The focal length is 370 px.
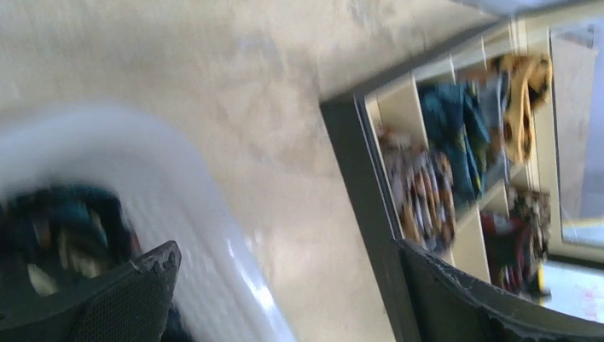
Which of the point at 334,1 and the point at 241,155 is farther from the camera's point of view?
the point at 334,1

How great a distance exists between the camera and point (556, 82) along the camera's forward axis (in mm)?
585

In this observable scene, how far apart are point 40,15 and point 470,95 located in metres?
0.304

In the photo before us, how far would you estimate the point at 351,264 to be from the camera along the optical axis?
347mm

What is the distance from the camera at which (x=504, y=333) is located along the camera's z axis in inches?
2.76

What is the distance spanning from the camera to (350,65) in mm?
325

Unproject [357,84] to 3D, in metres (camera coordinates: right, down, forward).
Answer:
(0.048, -0.073, 0.316)

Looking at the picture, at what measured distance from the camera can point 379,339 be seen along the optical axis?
1.257 feet

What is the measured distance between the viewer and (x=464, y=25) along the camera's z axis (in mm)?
421

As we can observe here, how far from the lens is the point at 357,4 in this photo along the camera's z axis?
0.323m

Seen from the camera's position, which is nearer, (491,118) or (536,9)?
(491,118)

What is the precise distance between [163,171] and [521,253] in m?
0.387

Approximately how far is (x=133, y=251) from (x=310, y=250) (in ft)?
0.497

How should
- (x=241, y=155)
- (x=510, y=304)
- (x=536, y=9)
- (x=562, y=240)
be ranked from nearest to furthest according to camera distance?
(x=510, y=304) < (x=241, y=155) < (x=536, y=9) < (x=562, y=240)

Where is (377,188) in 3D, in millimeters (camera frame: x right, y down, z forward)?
(62, 15, 298)

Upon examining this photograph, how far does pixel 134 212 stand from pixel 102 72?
0.280 ft

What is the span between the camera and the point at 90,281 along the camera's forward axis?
10.0cm

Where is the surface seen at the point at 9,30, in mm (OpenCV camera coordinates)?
(-148, -71, 190)

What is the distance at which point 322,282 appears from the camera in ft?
1.074

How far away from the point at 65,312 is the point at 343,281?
0.948 ft

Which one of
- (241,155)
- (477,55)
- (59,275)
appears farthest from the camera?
(477,55)

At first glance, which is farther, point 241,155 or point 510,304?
point 241,155

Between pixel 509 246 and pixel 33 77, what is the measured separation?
440 millimetres
